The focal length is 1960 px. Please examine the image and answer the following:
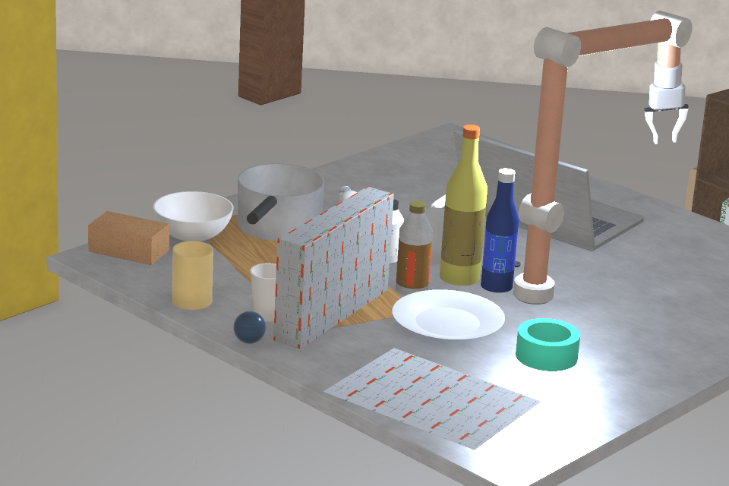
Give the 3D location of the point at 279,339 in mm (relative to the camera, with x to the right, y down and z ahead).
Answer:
(-147, 167, 3406)

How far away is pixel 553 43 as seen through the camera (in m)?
3.410

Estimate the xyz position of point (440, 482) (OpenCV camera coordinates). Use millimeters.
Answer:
(169, 531, 4342)

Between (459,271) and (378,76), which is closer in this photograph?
(459,271)

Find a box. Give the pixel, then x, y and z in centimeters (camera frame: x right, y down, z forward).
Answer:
(128,238), at (-44.1, -0.9, 366.8)

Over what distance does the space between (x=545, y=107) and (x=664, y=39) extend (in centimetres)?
34.7

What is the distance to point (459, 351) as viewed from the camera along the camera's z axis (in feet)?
11.200

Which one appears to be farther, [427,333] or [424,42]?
[424,42]

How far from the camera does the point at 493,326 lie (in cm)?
348.1

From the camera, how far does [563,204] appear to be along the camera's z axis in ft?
12.498

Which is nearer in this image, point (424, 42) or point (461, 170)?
point (461, 170)

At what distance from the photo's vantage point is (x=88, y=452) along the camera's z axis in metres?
4.380

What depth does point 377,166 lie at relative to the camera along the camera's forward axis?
4.190m

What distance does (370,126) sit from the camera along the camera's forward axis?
250.77 inches

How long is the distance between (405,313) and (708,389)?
1.822 ft

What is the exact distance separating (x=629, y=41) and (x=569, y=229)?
444mm

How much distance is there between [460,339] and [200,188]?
2.505m

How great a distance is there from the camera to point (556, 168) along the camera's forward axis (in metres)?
3.518
